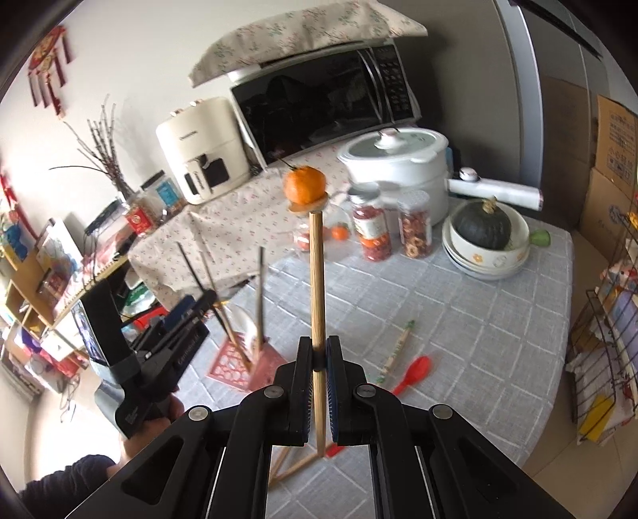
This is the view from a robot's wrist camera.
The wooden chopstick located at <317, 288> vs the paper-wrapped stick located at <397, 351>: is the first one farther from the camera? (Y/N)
N
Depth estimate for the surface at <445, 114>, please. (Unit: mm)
roughly 605 mm
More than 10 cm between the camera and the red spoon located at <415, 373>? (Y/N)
Y
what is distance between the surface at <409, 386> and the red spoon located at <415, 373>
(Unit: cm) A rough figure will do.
roughly 2 cm
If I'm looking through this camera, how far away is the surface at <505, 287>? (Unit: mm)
roughly 332 mm
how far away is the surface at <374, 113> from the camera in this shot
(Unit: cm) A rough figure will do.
roughly 54 cm
